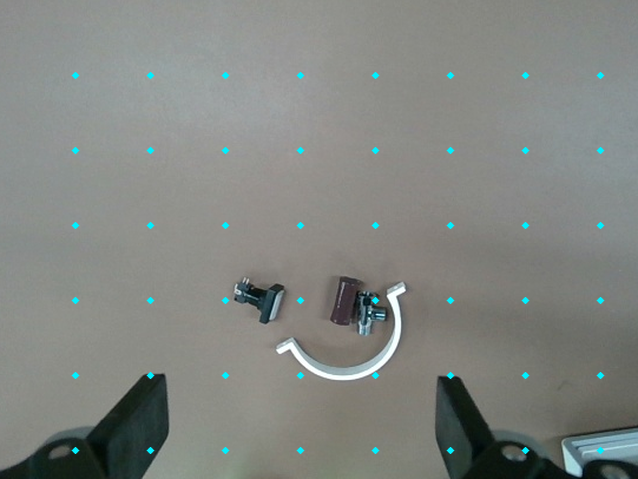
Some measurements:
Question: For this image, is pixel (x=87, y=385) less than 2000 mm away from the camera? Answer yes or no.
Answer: Yes

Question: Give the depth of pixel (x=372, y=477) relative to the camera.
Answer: ~693 mm

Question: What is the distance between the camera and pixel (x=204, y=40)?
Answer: ~593 mm

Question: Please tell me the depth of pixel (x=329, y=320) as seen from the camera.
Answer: ~651 mm

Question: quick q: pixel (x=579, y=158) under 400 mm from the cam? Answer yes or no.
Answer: No

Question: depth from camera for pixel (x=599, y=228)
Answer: ~597 mm

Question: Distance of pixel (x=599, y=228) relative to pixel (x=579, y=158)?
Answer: ~98 mm

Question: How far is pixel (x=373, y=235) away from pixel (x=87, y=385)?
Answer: ~487 mm

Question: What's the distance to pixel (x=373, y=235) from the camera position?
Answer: ~623 mm

